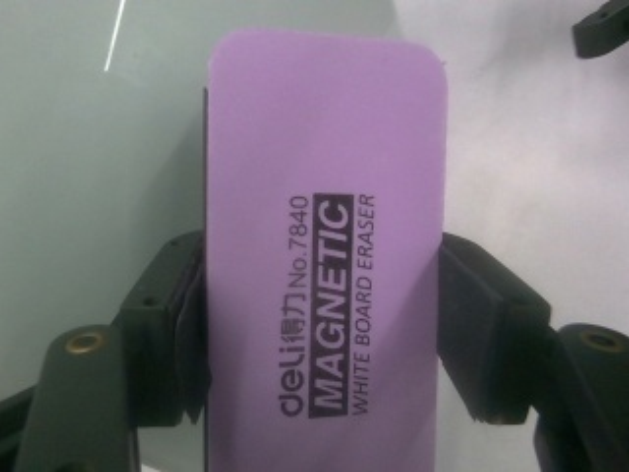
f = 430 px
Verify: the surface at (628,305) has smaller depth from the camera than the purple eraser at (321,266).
no
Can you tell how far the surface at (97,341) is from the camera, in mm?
approximately 61 millimeters
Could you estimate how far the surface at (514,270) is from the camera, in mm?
approximately 225 millimeters
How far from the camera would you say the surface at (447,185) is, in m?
approximately 0.254 meters
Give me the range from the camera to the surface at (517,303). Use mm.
approximately 68 millimeters
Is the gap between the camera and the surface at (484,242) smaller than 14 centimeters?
no
